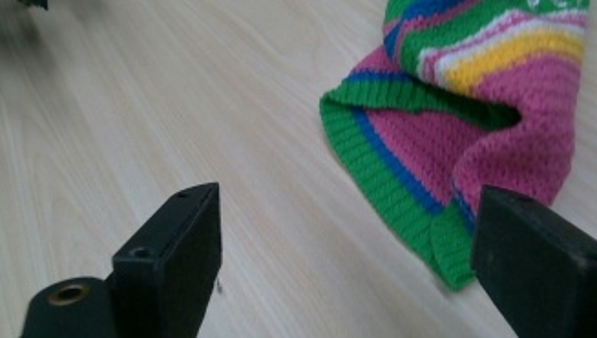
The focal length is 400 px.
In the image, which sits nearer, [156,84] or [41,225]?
[41,225]

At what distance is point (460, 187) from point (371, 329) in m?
0.07

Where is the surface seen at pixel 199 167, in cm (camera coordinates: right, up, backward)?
(-5.4, 0.1, -22.0)

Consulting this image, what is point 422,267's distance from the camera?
0.16 metres

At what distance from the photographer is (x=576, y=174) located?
0.16 meters

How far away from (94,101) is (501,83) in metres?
0.25

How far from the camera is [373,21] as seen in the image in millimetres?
232

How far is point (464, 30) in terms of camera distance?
0.17 m

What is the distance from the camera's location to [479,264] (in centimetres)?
9.5

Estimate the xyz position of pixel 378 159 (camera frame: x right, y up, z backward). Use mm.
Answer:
(39, 4, -190)

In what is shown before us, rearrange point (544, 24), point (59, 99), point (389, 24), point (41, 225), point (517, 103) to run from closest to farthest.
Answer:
point (517, 103)
point (544, 24)
point (389, 24)
point (41, 225)
point (59, 99)

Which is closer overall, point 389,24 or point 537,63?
point 537,63

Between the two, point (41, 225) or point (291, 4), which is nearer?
point (41, 225)

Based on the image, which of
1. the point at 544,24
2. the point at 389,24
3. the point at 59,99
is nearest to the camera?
the point at 544,24

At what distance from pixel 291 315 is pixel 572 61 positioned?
0.15 metres

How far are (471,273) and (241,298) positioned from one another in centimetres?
9.9

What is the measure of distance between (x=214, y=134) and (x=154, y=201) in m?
0.05

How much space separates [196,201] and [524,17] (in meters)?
0.15

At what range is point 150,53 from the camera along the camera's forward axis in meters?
0.28

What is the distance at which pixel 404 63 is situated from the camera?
0.17m

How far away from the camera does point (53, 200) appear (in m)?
0.24

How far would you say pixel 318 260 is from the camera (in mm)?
177

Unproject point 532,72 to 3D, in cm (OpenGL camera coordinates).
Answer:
(8.0, 3.3, -13.4)
